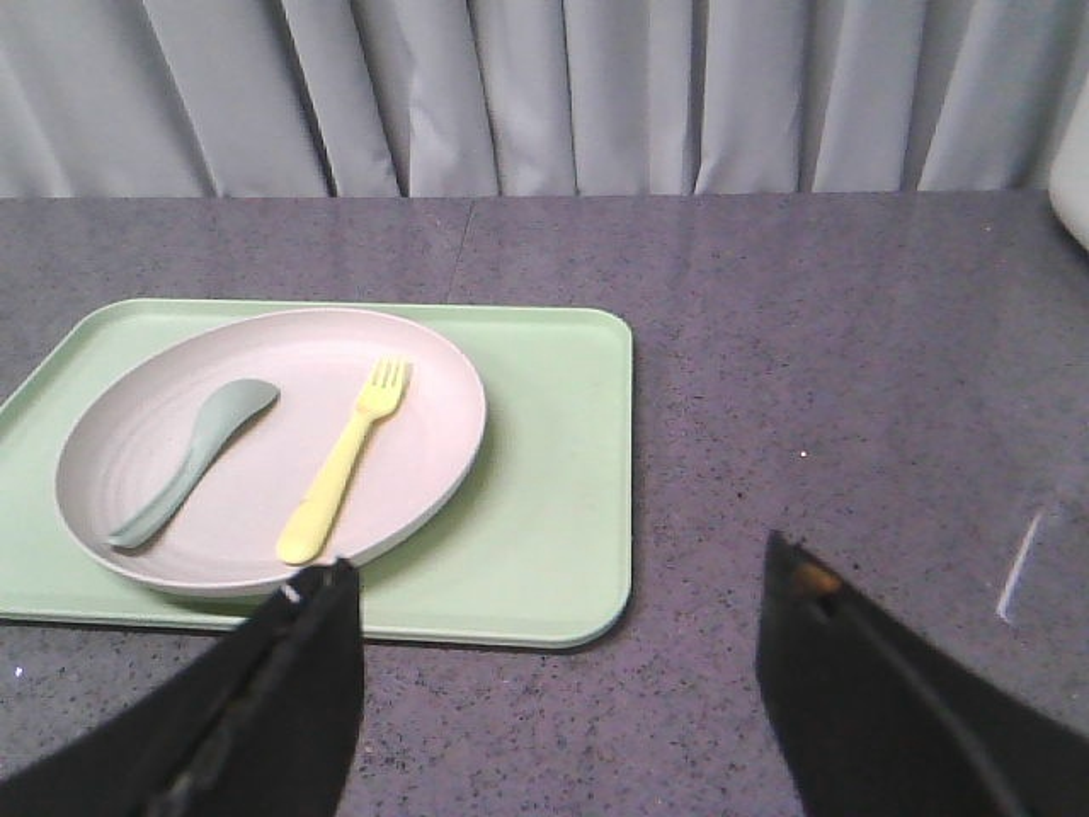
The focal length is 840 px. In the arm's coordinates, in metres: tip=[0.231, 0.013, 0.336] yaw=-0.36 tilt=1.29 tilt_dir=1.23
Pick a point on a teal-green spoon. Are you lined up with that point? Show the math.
Teal-green spoon: at (191, 457)
Where the gripper would land if lowered vertically: below the picture
Gap right in the picture ≈ -0.211 m
Gap up in the picture ≈ 0.275 m
Picture right, in the arm's axes = (cos(yaw), sin(yaw)) = (cos(-0.36), sin(-0.36)) = (0.936, -0.352)
Picture up, in the arm's axes = (-sin(yaw), cos(yaw)) = (0.352, 0.936)
Move = gap right × picture right + gap up × picture up = -0.211 × (0.936, -0.352) + 0.275 × (0.352, 0.936) = (-0.101, 0.332) m
Target = tip + move = (0.231, 0.013) + (-0.101, 0.332) = (0.130, 0.345) m
Length of the move = √((-0.101)² + 0.332²) = 0.347 m
Lined up (within 0.02 m)? 0.347 ≥ 0.02, so no
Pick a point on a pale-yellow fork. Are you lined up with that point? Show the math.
Pale-yellow fork: at (346, 460)
Where the gripper would land if lowered vertically: below the picture
Gap right in the picture ≈ -0.128 m
Gap up in the picture ≈ 0.278 m
Picture right, in the arm's axes = (cos(yaw), sin(yaw)) = (cos(-0.36), sin(-0.36)) = (0.936, -0.352)
Picture up, in the arm's axes = (-sin(yaw), cos(yaw)) = (0.352, 0.936)
Move = gap right × picture right + gap up × picture up = -0.128 × (0.936, -0.352) + 0.278 × (0.352, 0.936) = (-0.022, 0.305) m
Target = tip + move = (0.231, 0.013) + (-0.022, 0.305) = (0.209, 0.318) m
Length of the move = √((-0.022)² + 0.305²) = 0.306 m
Lined up (within 0.02 m)? 0.306 ≥ 0.02, so no
